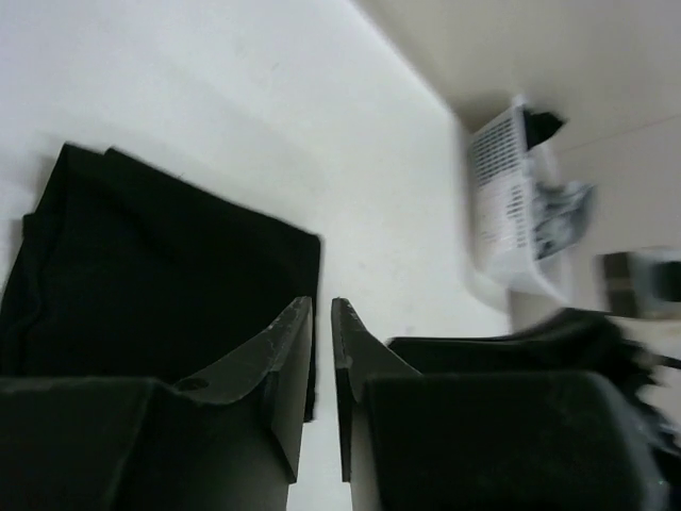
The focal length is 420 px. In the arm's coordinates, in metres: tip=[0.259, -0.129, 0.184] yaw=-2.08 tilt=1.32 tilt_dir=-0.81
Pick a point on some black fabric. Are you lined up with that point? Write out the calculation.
Black fabric: pixel (143, 276)
Where the gripper would land if lowered straight down: (119, 341)
Error right in the image: about 0.009 m
Error up in the image: about 0.044 m
Image right, in the arm's axes = (cos(yaw), sin(yaw)) = (cos(-2.08), sin(-2.08)) = (-0.487, -0.873)
Image up, in the arm's axes = (-sin(yaw), cos(yaw)) = (0.873, -0.487)
Move = error right * image right + error up * image up = 0.009 * (-0.487, -0.873) + 0.044 * (0.873, -0.487) = (0.034, -0.029) m
New position = tip + move = (0.259, -0.129) + (0.034, -0.029) = (0.293, -0.158) m
Distance to move = sqrt(0.034^2 + (-0.029)^2) = 0.045 m
Lined up (within 0.02 m)? 0.045 >= 0.02, so no
